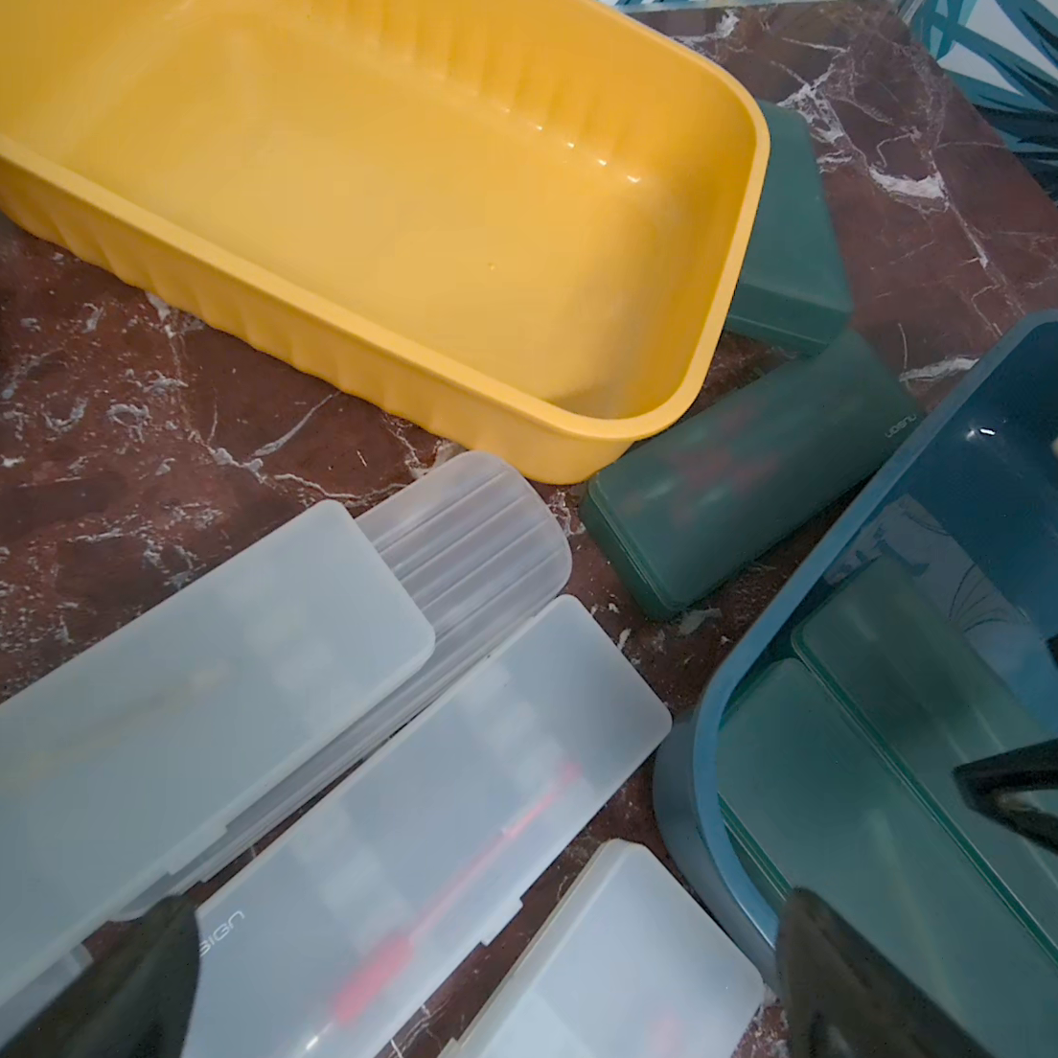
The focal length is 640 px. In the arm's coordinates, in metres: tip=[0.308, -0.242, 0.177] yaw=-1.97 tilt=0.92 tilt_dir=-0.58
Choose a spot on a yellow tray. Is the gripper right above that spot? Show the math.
Yellow tray: pixel (432, 182)
Going straight down, the gripper lands at: (390, 890)
Offset right in the image ≈ 0.004 m
Offset up in the image ≈ 0.339 m
Image right, in the arm's axes = (cos(yaw), sin(yaw)) = (cos(-1.97), sin(-1.97)) = (-0.389, -0.921)
Image up, in the arm's axes = (-sin(yaw), cos(yaw)) = (0.921, -0.389)
Move = offset right × image right + offset up × image up = 0.004 × (-0.389, -0.921) + 0.339 × (0.921, -0.389) = (0.311, -0.136) m
New position = tip + move = (0.308, -0.242) + (0.311, -0.136) = (0.619, -0.378) m
Distance to move = √(0.311² + (-0.136)²) = 0.339 m
Lined up (within 0.02 m)? 0.339 ≥ 0.02, so no
